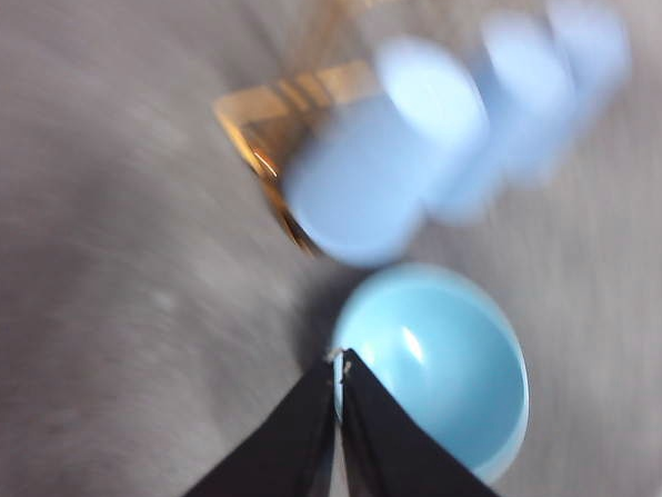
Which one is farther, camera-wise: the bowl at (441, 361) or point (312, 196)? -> My answer is the bowl at (441, 361).
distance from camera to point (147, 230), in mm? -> Looks like 326 mm.
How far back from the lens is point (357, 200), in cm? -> The depth is 27.1 cm.
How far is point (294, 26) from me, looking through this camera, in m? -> Depth: 0.439 m.
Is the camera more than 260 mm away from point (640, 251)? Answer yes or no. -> Yes.
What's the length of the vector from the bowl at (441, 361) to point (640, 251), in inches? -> Approximately 9.9 in.
